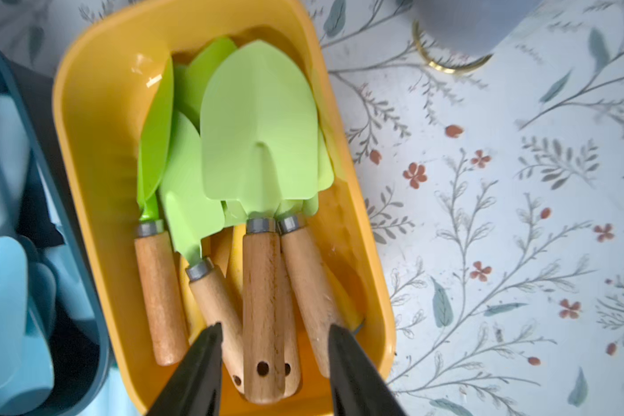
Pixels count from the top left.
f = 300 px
What planar move lines the claw up with the yellow box seen at (96, 120), no forward motion, in mm?
=> left: 121 mm, then up: 29 mm
